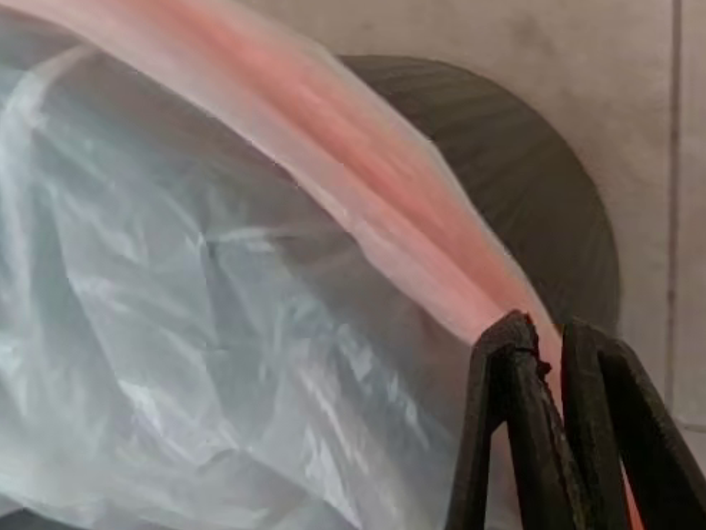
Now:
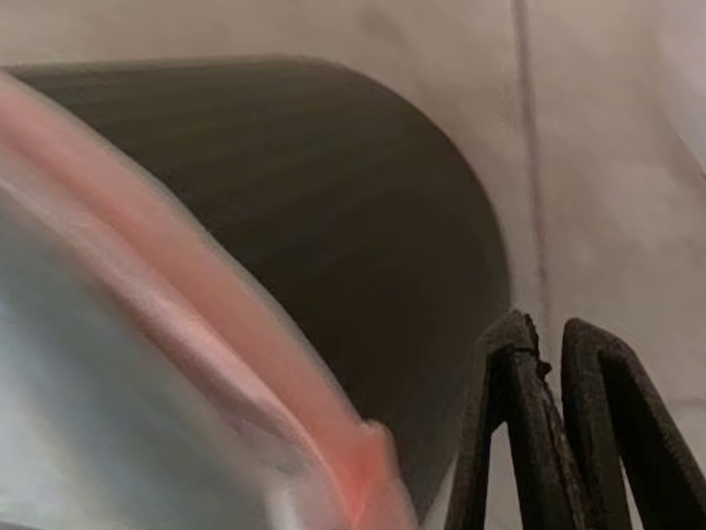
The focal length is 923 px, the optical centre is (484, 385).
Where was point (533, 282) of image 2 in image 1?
[660, 305]
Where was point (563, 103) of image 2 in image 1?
out of view
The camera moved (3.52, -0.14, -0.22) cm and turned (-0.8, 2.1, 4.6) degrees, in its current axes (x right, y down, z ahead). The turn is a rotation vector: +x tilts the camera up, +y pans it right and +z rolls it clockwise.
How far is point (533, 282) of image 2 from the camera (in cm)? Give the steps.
Same point in image 1: (660, 305)
Lens distortion: small
Corrected for the turn = (660, 305) rotated by (0.8, -2.1, -4.6) degrees = (618, 280)
Parallax in x = 618 - 533 = 85 px
Pixels from centre = 618 - 484 = 134 px
Depth = (focal length * move right - pixels from centre * move ahead) / parallax = (923 * 3.52 - 134 * (-0.22)) / 85 = (3248.96 - (-29.48)) / 85 = 3278.44 / 85 = 38.6 cm
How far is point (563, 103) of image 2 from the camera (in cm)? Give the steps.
Same point in image 1: out of view, so can't triangulate
Depth by eye: about 35.2 cm
